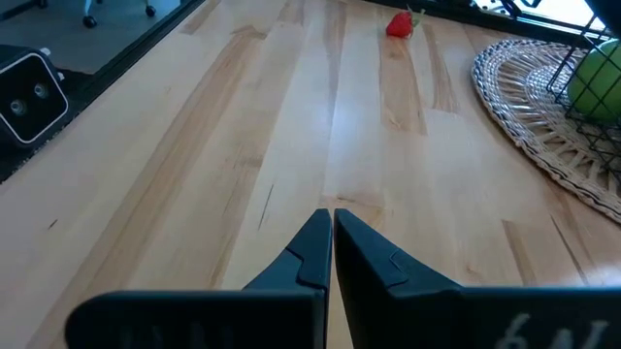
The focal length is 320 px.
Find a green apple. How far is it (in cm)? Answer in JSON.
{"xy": [589, 107], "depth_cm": 32.3}
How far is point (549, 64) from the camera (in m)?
0.408
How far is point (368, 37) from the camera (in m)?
0.410
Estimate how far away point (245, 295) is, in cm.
3.6
